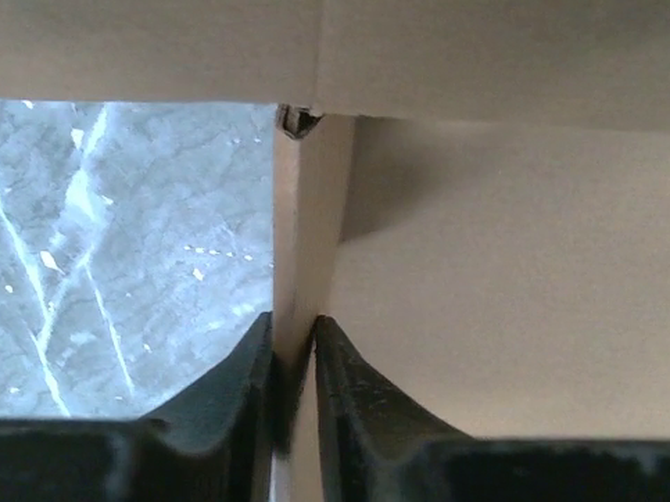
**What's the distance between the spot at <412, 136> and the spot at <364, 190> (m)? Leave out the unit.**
0.021

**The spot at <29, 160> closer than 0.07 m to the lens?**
No.

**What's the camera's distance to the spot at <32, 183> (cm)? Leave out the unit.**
15.6

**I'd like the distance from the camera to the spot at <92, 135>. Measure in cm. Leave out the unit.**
14.9

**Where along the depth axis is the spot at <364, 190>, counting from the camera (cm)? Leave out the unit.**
15.2

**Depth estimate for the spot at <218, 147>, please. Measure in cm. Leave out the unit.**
15.2

